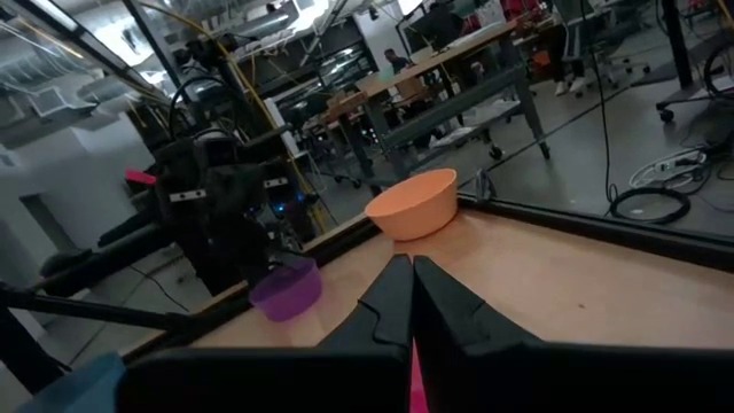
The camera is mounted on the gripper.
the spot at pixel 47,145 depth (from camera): 436.4 cm.
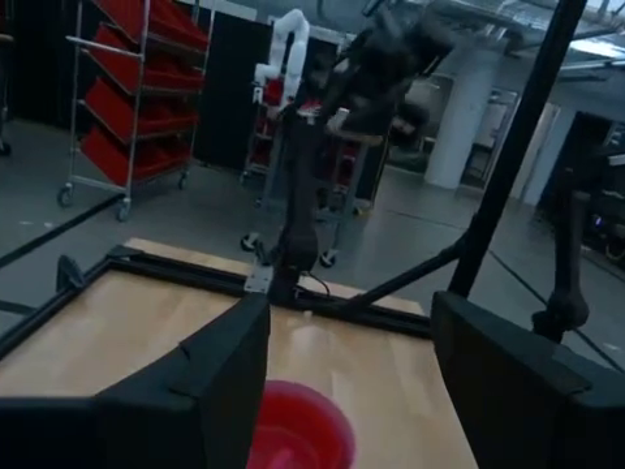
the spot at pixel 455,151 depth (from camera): 576.3 cm.
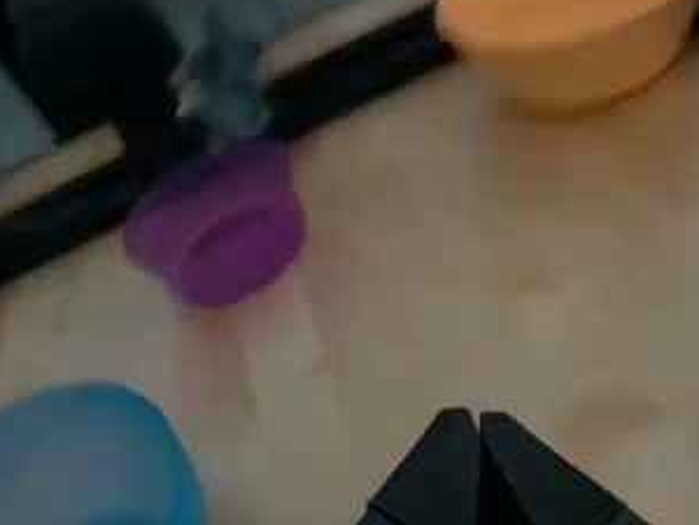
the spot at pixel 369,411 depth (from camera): 36.8 cm.
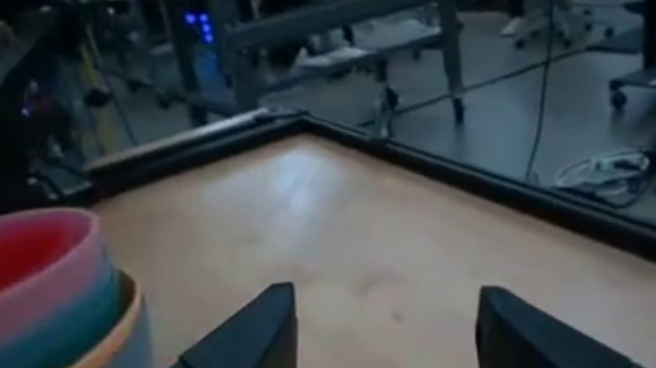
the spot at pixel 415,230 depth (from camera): 49.4 cm.
